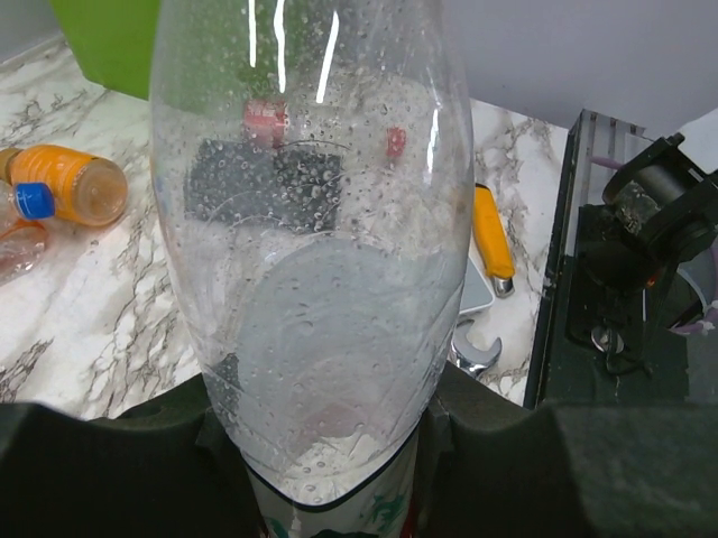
If the camera panned left, would the blue cap near (34,198)'s distance from the centre of the view grow?
no
Sweeping sideways from the photo's centre, which direction gets you to the blue cap near (34,198) before you hit the edge, left or right?
left
Would you need to add to the bottle near (88,185)'s x-coordinate to reach the centre's x?
yes
Would the bottle near (88,185) survive a crop that discards everything to the right of the gripper?
yes
